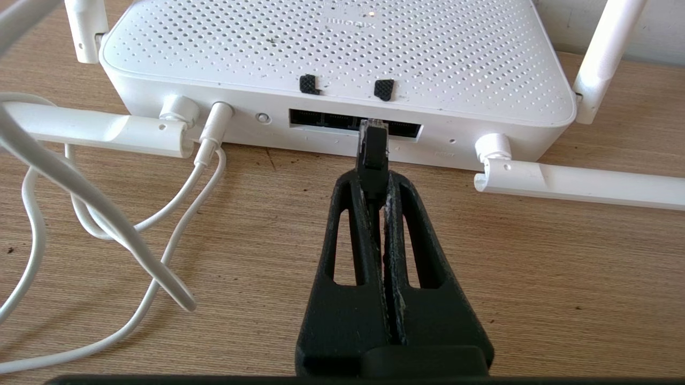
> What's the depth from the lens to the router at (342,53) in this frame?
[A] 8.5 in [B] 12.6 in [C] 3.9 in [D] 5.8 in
D
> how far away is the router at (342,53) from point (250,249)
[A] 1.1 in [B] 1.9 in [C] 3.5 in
C
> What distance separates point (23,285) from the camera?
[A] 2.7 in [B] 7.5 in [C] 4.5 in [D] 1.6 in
C
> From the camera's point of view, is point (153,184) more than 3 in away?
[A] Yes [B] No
A
